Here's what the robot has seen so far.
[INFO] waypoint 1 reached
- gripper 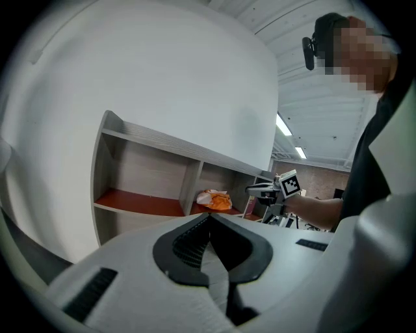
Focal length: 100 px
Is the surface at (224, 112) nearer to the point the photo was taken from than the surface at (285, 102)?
yes
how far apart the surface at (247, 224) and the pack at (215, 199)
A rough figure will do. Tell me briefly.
Roughly 38 centimetres.
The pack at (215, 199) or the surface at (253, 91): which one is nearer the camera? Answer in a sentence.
The closer one is the pack at (215, 199).
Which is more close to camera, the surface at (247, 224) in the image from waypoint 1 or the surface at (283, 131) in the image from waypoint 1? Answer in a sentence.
It's the surface at (247, 224) in the image from waypoint 1.
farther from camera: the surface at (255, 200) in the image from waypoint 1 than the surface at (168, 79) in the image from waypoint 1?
yes
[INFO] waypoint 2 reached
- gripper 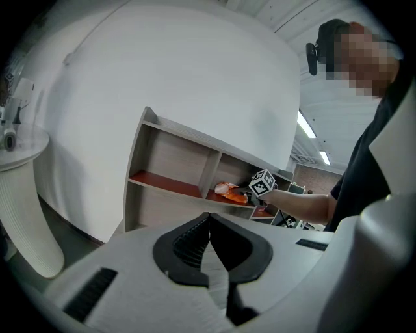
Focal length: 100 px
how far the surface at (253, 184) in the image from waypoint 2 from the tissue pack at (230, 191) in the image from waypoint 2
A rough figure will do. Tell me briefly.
Roughly 15 centimetres in a straight line.
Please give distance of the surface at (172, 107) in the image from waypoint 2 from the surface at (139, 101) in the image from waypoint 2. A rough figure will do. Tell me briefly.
17 centimetres or so.
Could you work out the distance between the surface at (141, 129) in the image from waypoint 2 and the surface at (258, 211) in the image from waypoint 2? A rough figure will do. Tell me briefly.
Somewhere around 79 centimetres.
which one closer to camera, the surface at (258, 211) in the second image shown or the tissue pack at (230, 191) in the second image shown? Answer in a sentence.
The tissue pack at (230, 191) in the second image shown is nearer.
